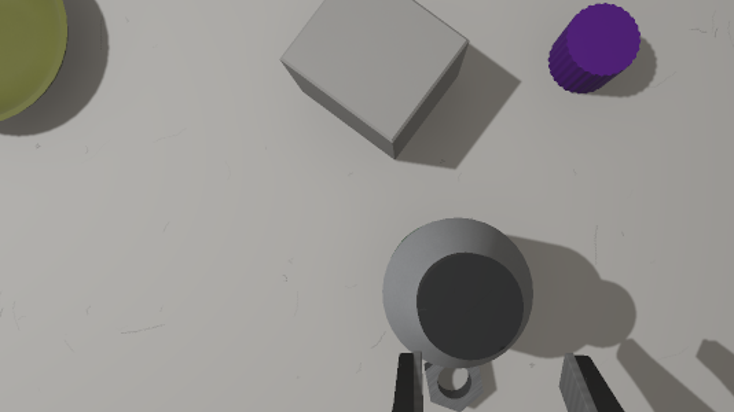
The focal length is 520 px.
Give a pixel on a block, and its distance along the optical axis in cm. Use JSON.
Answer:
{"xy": [375, 59], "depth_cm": 21.6}

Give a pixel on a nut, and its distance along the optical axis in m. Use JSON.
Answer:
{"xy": [454, 396], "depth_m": 0.246}

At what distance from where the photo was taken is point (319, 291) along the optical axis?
10.34 inches

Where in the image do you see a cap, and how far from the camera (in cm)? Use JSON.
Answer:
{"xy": [594, 48], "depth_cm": 23.0}

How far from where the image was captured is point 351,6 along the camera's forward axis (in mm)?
218

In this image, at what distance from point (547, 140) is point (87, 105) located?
238mm

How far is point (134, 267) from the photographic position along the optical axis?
271 millimetres

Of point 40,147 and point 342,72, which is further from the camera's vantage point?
point 40,147

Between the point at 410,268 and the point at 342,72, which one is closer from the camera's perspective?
the point at 410,268

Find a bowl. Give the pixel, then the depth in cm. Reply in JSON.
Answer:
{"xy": [6, 44], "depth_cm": 27.8}

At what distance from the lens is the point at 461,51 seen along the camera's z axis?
0.214 metres

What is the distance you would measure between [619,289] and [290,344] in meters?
0.168

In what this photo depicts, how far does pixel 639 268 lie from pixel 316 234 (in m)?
0.164

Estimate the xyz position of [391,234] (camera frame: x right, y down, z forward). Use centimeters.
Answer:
(1.2, 1.4, 26.2)

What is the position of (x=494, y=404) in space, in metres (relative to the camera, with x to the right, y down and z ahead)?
(0.064, 0.100, 0.253)

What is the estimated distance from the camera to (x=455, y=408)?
241mm

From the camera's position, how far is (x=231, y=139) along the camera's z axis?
27.1 centimetres

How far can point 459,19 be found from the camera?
26.5cm

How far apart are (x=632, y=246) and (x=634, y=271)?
12mm

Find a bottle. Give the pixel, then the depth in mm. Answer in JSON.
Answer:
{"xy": [458, 293], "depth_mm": 144}

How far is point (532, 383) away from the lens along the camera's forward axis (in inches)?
9.93
